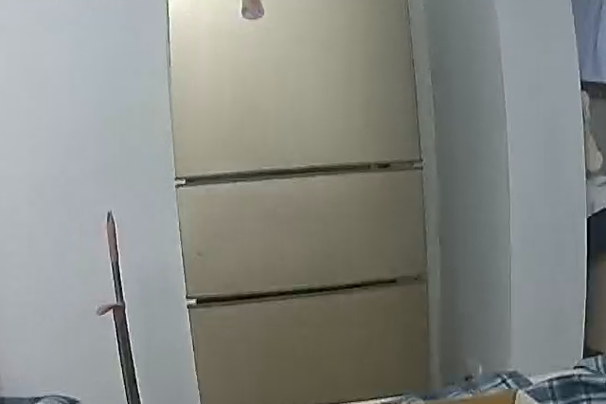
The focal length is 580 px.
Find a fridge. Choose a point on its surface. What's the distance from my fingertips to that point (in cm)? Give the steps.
Where the fingertips would meet: pixel (321, 391), depth ≈ 13.1 cm
Fridge: pixel (294, 94), depth ≈ 116.2 cm
Ahead = object depth - fingertip depth = 116.2 - 13.1 = 103.1 cm
Right of the fingertips ≈ -5.8 cm
Down from the fingertips ≈ -33.1 cm
Distance = √(ahead² + right² + down²) = √(103.1² + (-5.8)² + (-33.1)²) = 108.4 cm
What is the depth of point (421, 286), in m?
1.251
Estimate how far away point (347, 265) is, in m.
1.219
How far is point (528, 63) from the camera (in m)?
1.341
